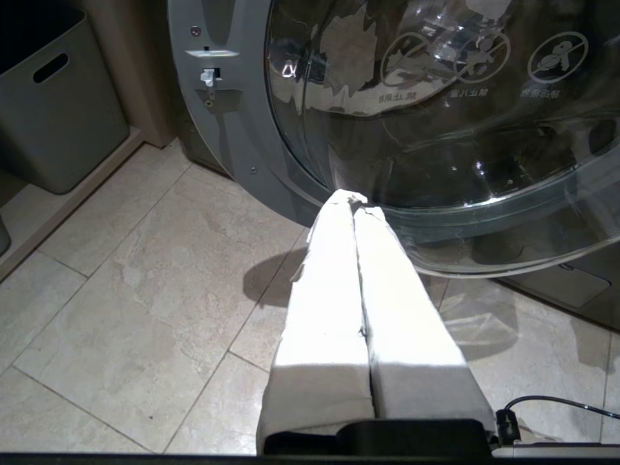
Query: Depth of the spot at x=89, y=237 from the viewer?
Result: 0.877 m
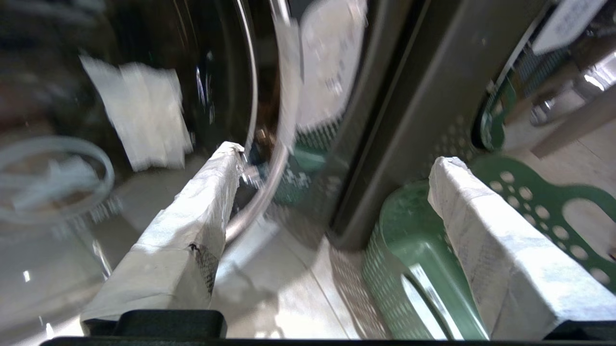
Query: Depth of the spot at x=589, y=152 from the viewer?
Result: 1.010 m
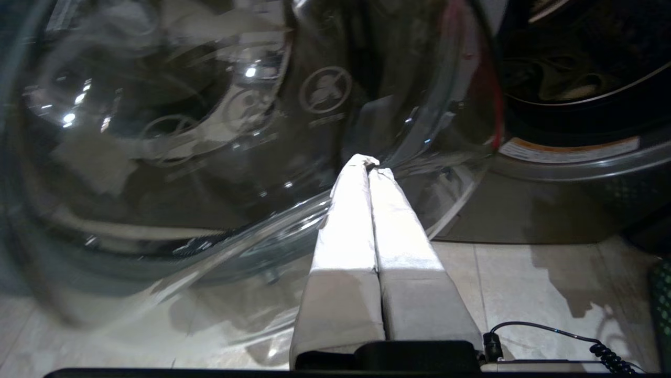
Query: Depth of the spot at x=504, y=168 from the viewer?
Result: 0.598 m
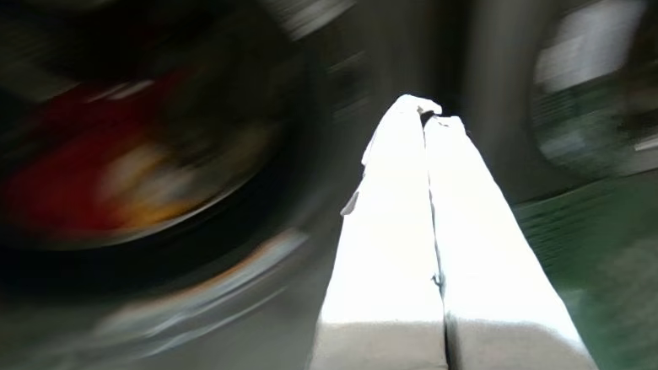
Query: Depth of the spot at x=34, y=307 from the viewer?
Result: 0.592 m
